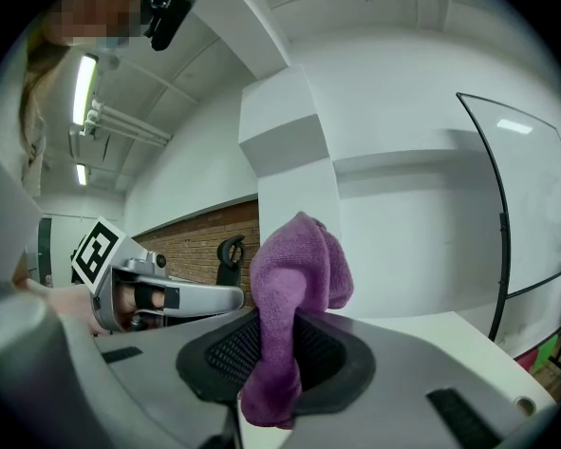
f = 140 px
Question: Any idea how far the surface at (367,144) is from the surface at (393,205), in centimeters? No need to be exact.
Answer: 32

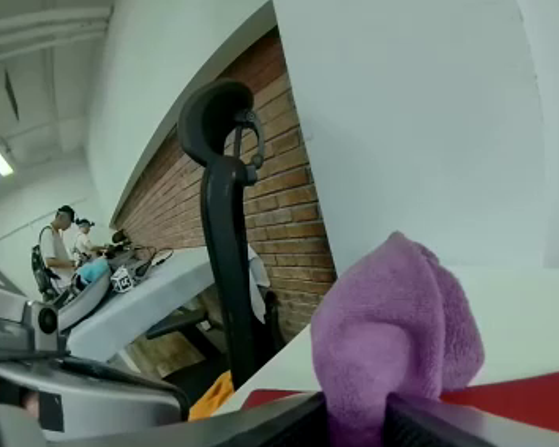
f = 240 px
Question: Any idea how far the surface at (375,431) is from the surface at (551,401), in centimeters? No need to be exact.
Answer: 10

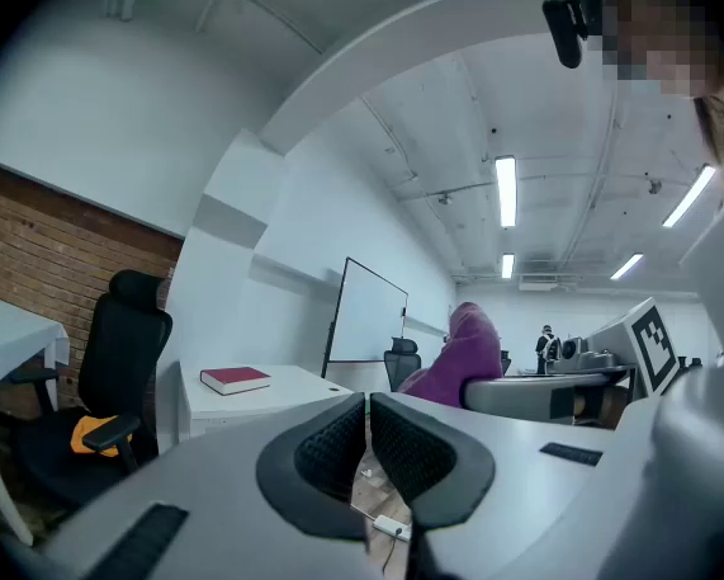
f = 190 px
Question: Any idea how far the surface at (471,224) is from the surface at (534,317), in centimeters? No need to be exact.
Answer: 302

